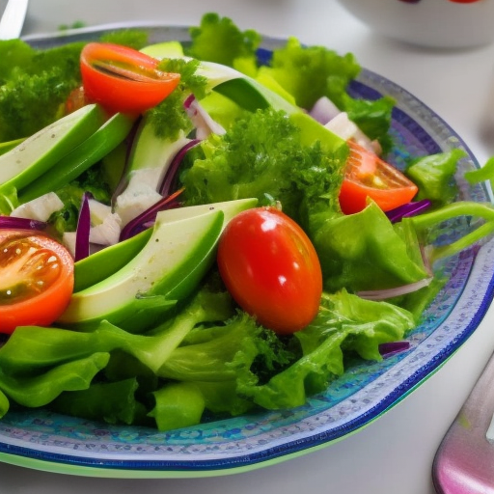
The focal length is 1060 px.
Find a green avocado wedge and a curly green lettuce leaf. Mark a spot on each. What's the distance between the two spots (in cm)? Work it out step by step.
Green avocado wedge: pixel (155, 270), depth ≈ 27.3 cm
Curly green lettuce leaf: pixel (329, 348), depth ≈ 26.5 cm
Difference in the image plane ≈ 4.8 cm
Depth difference = 27.3 - 26.5 = 0.8 cm
Distance = √(difference in the image plane² + depth difference²) = √(4.8² + 0.8²) = 4.9 cm
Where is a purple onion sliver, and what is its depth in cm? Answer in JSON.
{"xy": [83, 229], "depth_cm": 29.4}
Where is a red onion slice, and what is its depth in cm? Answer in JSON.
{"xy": [149, 216], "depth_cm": 30.0}
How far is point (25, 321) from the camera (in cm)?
26.0
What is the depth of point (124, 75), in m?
0.317
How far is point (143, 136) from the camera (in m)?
0.316
